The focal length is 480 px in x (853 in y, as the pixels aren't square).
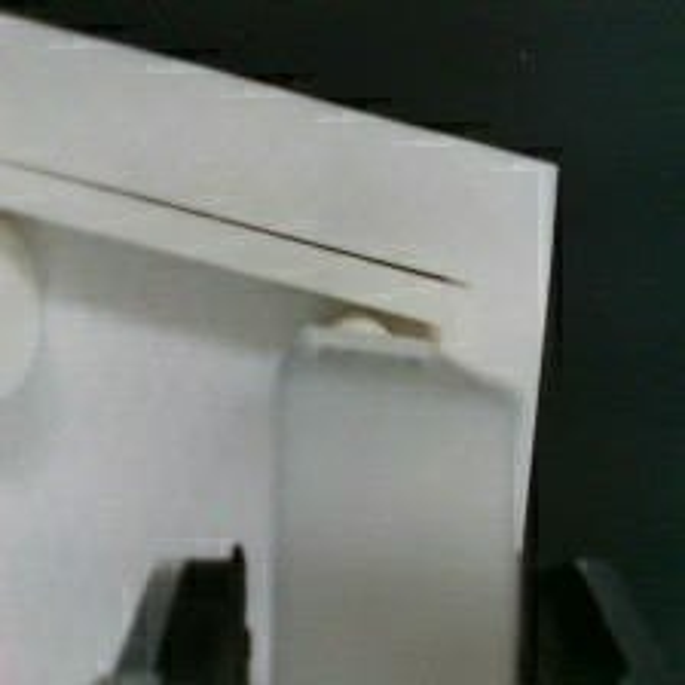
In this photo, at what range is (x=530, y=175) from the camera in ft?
0.406

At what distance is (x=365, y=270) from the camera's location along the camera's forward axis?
12.3 centimetres

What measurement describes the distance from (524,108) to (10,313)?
0.158 metres

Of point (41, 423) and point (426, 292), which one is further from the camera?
point (41, 423)

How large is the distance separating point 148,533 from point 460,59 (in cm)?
12.8

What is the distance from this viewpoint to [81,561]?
0.501 feet

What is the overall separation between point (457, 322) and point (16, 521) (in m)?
0.139

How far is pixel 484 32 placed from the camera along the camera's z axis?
149 millimetres

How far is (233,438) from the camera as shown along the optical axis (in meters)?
0.151

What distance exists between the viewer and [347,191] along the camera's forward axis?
122 mm

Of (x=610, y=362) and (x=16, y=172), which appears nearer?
(x=16, y=172)

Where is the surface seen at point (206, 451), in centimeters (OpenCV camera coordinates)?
(-4.4, 2.0, 15.1)

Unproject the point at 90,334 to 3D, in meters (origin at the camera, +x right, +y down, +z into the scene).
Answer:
(-0.079, 0.000, 0.149)

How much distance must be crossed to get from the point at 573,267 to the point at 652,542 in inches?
2.30

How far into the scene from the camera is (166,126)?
0.121 m

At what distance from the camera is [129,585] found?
6.04 inches

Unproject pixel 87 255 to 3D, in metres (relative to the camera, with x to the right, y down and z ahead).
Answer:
(-0.079, -0.014, 0.148)

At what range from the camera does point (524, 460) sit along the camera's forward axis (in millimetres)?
127

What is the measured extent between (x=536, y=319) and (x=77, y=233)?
0.133m

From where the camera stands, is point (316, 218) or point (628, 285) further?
point (628, 285)

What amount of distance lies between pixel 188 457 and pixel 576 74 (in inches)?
5.43
